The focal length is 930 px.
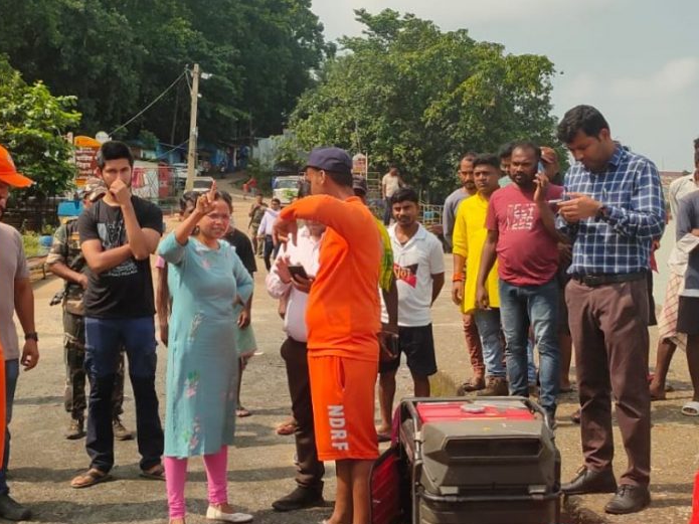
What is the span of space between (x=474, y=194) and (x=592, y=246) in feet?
10.3

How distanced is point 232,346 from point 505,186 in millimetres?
2536

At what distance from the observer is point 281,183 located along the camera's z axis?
156 ft

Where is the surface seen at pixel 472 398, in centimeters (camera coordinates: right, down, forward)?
(61, 68, 469)

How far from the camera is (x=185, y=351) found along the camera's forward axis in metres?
5.25

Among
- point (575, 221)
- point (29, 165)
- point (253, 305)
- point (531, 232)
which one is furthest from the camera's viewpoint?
point (29, 165)

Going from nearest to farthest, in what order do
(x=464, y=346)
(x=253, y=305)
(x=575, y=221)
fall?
(x=575, y=221)
(x=464, y=346)
(x=253, y=305)

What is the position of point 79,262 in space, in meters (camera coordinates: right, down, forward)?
(-2.06, 0.00, 7.02)

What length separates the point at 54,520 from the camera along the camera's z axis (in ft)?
17.8

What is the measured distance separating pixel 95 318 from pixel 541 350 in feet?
9.73

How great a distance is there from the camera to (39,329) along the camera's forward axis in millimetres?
13228

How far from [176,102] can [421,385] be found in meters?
57.3

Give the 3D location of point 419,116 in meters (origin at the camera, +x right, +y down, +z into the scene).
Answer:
(3.12, -6.48, 41.36)

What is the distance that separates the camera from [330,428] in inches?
182

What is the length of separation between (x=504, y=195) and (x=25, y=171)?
1690 centimetres

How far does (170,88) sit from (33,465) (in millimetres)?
55613

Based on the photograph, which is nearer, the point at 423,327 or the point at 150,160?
the point at 423,327

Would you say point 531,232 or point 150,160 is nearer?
point 531,232

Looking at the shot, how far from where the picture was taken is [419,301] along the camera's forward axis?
6.98 m

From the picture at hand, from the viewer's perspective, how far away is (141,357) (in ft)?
19.7

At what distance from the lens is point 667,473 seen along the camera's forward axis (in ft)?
17.9

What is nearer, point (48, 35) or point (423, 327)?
point (423, 327)

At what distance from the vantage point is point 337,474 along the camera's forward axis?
15.8ft
